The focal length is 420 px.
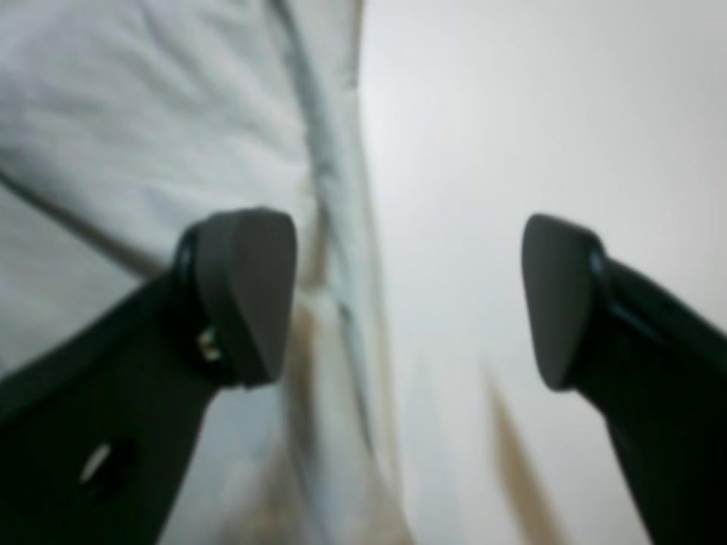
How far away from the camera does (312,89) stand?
0.628ft

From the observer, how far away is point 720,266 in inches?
7.56

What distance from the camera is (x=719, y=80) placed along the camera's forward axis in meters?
0.201

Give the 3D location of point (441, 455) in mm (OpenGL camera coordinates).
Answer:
(35, -81, -181)

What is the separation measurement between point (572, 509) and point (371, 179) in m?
0.178

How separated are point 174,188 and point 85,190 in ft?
0.113

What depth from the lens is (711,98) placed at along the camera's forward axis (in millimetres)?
199

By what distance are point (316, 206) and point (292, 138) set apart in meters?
0.033

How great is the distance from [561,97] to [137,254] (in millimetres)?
209

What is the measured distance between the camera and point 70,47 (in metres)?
0.193

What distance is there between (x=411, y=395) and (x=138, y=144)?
0.537ft

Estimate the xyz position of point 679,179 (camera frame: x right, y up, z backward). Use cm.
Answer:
(16.1, 4.8, -19.5)

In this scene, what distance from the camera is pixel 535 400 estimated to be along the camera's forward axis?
0.599 feet

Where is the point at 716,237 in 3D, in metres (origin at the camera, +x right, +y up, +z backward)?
(0.181, 0.018, -0.193)

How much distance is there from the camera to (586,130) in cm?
19.5

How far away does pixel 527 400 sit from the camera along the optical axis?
7.19 inches

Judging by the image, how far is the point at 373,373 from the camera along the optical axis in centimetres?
18.4

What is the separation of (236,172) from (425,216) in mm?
88
